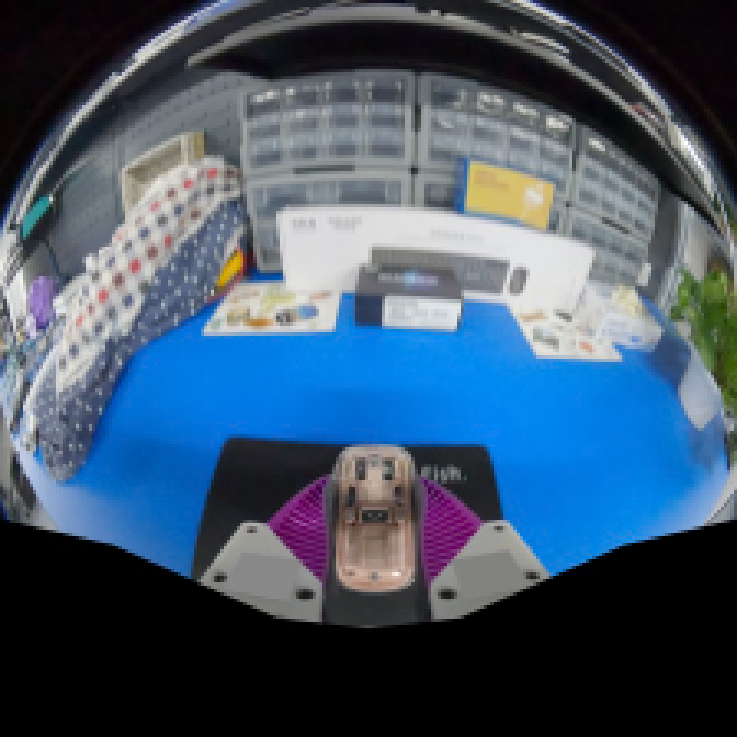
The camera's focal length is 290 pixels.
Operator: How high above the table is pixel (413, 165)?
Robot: It's 209 millimeters up.
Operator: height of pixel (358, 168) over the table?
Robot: Its height is 200 millimeters.
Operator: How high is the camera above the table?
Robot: The camera is at 238 millimeters.
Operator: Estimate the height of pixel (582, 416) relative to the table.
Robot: It's 0 millimeters up.
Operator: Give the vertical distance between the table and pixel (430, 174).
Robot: It's 196 millimeters up.
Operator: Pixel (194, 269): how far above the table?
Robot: It's 84 millimeters up.
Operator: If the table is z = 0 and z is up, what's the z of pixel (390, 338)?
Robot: Its height is 0 millimeters.
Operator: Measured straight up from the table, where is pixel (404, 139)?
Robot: It's 254 millimeters up.
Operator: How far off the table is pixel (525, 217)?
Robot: Its height is 160 millimeters.
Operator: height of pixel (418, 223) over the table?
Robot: Its height is 124 millimeters.
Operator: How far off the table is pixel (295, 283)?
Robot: It's 19 millimeters up.
